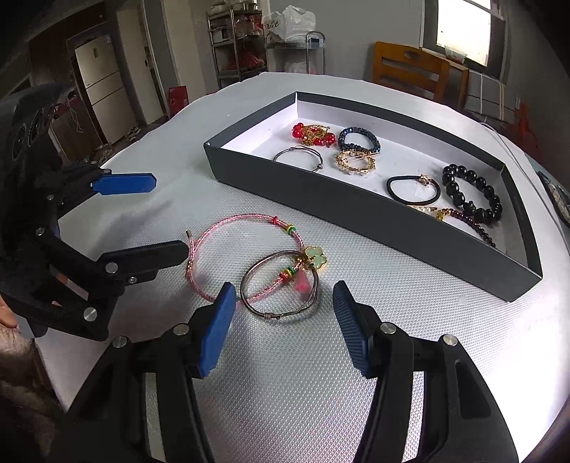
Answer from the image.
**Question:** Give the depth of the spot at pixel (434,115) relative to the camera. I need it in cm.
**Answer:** About 31.6 centimetres

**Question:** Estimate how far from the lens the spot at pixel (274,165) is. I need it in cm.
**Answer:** About 14.3 centimetres

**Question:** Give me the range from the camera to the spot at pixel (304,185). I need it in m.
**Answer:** About 0.143 metres

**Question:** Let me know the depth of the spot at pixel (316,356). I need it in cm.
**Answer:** About 10.4 centimetres

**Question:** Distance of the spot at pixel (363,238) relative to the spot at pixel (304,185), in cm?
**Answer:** About 5.6 centimetres

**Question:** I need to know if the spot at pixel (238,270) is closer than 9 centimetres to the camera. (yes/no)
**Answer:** No

